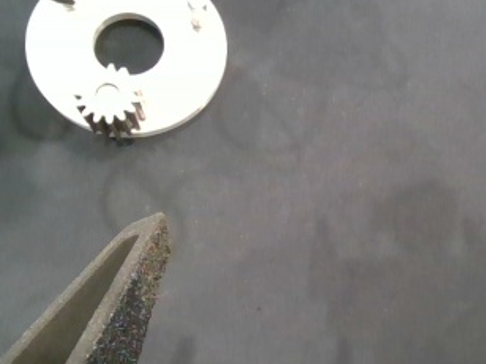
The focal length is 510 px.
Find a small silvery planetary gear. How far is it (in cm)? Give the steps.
Pixel: (111, 104)
Edges: (97, 82), (131, 135)
Size in the image = √((131 − 97)² + (135 − 82)²) = 63 px
Physical size ≈ 4.4 cm
Depth = focal length × physical size ÷ size in the image = 510 × 4.4 ÷ 63 = 35.6 cm
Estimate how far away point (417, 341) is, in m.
0.363
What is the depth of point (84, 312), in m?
0.095
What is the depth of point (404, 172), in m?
0.386
